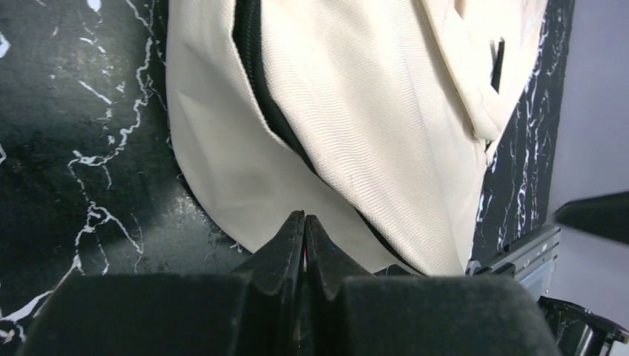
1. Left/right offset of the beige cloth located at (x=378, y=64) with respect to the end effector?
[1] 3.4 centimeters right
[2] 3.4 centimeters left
1
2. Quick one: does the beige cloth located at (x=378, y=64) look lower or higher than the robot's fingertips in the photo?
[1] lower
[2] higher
2
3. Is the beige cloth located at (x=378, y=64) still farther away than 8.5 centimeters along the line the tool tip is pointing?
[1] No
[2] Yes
1
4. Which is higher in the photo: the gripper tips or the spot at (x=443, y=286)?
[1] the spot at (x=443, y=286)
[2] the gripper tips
2
